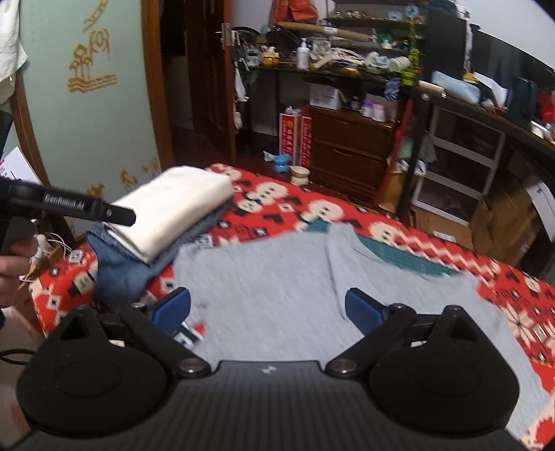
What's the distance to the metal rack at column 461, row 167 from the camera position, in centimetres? Approx. 114.8 centimetres
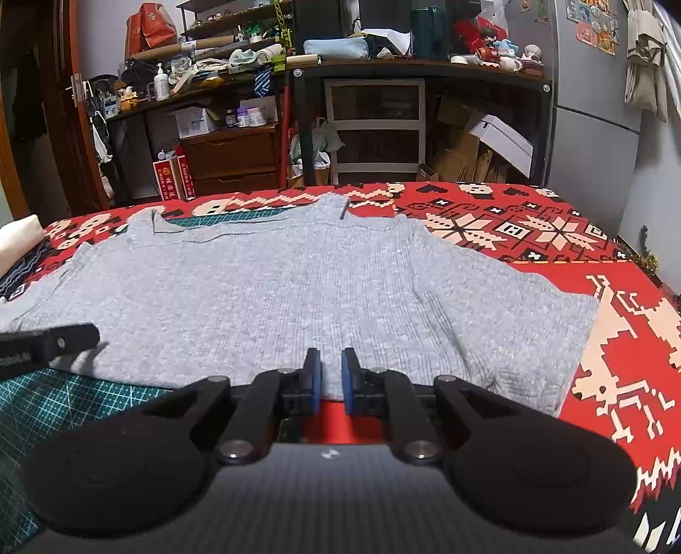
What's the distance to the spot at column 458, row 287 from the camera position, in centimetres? Approx. 21.7 centimetres
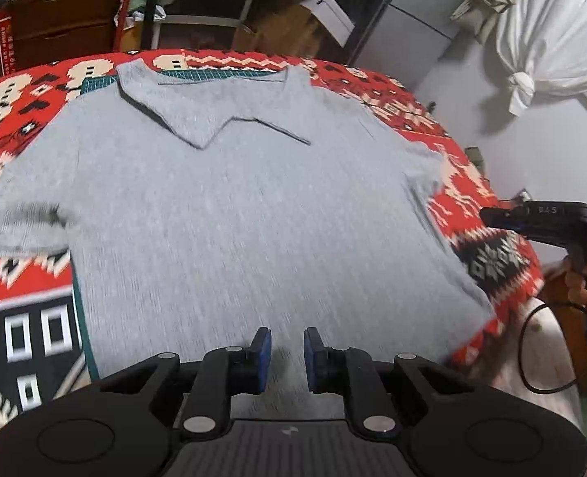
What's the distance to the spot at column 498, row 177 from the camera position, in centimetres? Approx. 132.0 centimetres
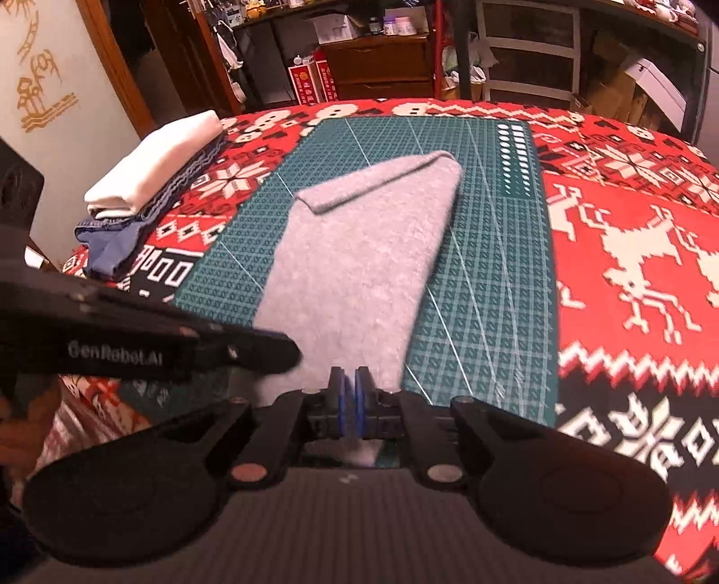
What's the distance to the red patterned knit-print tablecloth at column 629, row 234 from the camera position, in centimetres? Approx. 20.8 centimetres
